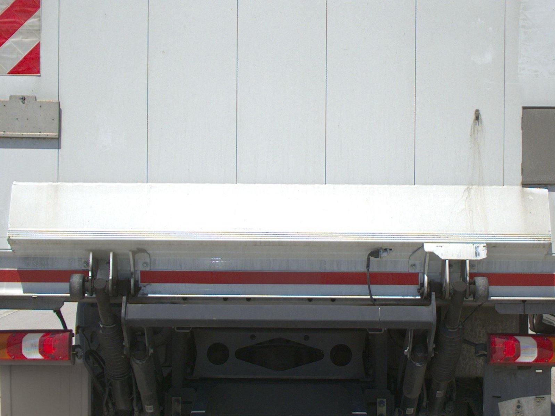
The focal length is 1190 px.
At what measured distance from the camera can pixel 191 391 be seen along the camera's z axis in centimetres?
519

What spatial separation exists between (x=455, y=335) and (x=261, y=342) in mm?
1166

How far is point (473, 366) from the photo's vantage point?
5.75 meters

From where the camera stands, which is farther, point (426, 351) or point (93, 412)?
point (426, 351)

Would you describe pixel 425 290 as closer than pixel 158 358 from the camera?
Yes

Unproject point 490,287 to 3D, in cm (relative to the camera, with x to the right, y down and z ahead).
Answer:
(84, 31, 467)

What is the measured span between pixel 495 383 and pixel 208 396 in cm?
146

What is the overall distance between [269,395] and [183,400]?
431mm

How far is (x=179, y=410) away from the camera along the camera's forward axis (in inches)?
197

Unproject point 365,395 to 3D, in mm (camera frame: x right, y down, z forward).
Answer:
(389, 821, 5246)

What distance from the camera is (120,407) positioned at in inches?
198

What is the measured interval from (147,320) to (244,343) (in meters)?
1.94

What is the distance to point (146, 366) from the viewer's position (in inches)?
273

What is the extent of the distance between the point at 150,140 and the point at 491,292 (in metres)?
1.50

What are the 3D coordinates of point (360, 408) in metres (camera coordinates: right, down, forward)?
(0.35, 0.84, 5.02)

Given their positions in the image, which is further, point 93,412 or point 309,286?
point 93,412

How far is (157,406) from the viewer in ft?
15.9

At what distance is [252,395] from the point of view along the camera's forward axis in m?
5.14

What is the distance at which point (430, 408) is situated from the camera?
5059 mm

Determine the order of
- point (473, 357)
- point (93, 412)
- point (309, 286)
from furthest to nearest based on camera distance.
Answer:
1. point (473, 357)
2. point (93, 412)
3. point (309, 286)

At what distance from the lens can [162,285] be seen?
15.3 feet

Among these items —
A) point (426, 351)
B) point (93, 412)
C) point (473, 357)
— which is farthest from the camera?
point (426, 351)

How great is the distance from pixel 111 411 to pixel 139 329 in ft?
6.21
